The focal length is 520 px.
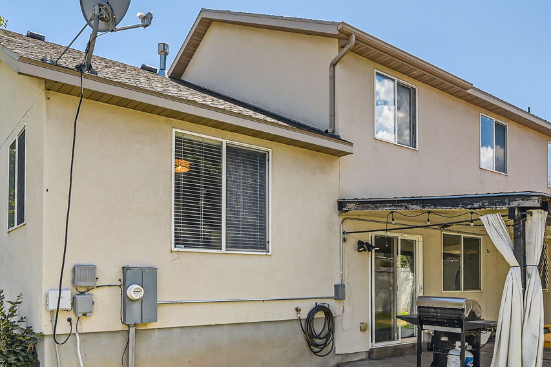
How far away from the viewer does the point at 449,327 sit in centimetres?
681

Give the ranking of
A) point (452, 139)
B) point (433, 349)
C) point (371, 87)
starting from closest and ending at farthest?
point (433, 349), point (371, 87), point (452, 139)

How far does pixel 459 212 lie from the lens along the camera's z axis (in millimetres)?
8939

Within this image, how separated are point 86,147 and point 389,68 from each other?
5.74 meters

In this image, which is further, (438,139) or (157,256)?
(438,139)

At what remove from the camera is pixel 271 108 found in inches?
376

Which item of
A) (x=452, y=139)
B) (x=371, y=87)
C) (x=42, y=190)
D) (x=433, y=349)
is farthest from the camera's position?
(x=452, y=139)

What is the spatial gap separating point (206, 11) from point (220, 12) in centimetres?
45

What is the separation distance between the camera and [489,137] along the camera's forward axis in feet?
39.3

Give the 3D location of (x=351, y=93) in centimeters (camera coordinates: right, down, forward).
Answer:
(129, -152, 875)

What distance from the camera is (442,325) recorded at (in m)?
6.92

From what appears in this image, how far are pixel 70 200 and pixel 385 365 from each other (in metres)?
5.39

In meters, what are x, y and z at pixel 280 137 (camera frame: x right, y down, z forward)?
(0.07, -0.66, 7.54)

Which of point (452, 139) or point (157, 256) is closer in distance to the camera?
point (157, 256)

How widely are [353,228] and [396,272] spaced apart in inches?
59.7

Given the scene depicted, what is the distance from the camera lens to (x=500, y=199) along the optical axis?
6.00m

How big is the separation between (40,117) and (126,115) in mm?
941

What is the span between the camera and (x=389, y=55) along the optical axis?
899 centimetres

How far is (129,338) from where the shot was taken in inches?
232

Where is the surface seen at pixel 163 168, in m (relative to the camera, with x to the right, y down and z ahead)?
(-1.39, -0.18, 6.45)

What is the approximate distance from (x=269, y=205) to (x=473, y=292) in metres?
6.39

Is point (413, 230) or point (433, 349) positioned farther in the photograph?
point (413, 230)

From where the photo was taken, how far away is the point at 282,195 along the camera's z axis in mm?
7646
